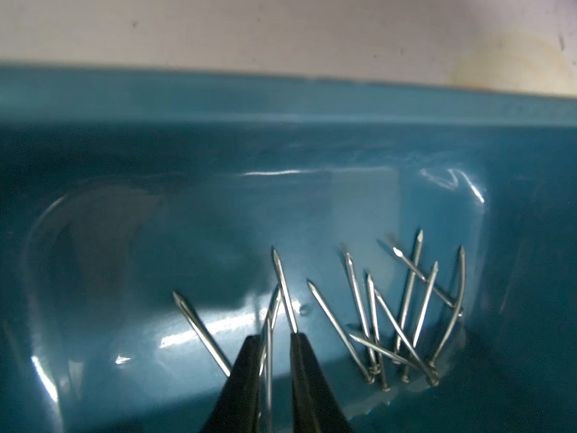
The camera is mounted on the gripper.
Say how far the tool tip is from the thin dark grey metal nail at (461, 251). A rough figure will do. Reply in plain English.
From the fingertips, the distance to the thin dark grey metal nail at (461, 251) comes to 12 centimeters.
